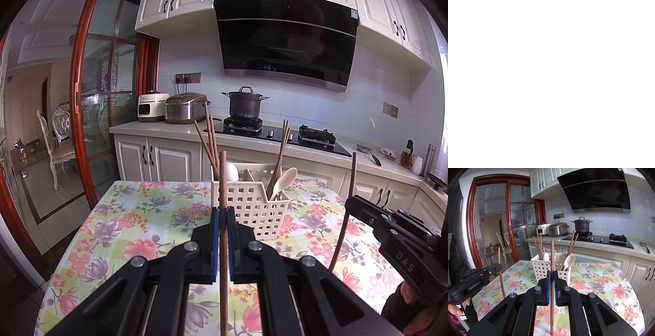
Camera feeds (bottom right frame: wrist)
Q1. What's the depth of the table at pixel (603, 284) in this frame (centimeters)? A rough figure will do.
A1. around 31 centimeters

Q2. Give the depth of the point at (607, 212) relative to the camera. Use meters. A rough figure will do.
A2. around 0.83 meters

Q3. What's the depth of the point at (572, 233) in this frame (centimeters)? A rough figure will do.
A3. around 131 centimeters

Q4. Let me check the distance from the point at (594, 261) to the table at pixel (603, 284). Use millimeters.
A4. around 411 millimeters

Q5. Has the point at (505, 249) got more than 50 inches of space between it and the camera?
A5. yes

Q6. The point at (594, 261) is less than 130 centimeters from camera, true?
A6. yes

